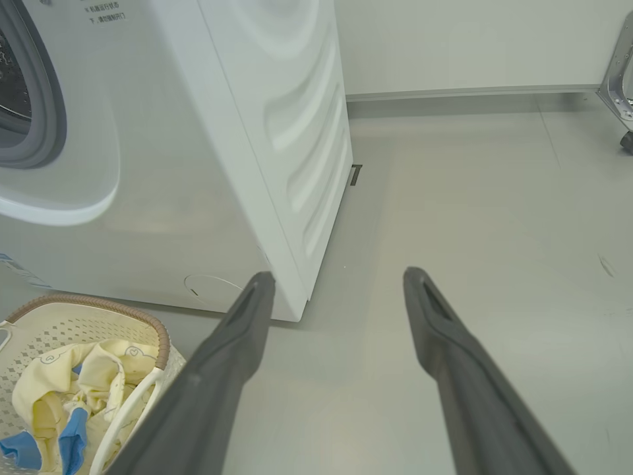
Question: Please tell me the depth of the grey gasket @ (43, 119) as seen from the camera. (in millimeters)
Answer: Approx. 324 mm.

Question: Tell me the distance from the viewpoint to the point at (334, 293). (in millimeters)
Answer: Approx. 552 mm.

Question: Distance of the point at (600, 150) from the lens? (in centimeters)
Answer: Approx. 65.9 cm.

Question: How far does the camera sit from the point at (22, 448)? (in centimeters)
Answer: Approx. 43.6 cm.

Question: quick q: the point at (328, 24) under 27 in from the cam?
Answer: Yes.

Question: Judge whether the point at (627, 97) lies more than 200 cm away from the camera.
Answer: No.

